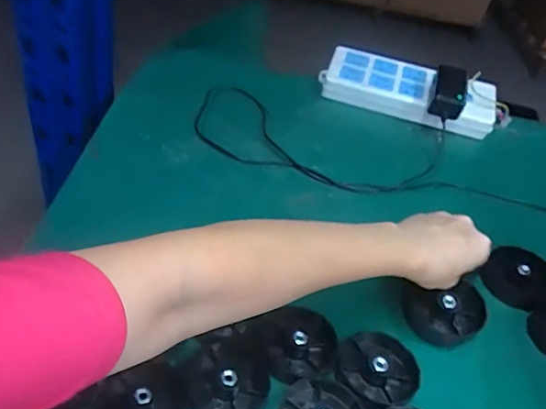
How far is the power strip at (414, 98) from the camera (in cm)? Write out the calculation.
Opposite edges: (322, 70), (497, 116)
Actual size: about 26.1 cm
Apparent size = sqrt((497 - 322)^2 + (116 - 70)^2) = 181 px
Focal length: about 520 px
Depth = focal length * actual size / apparent size = 520 * 26.1 / 181 = 75.0 cm
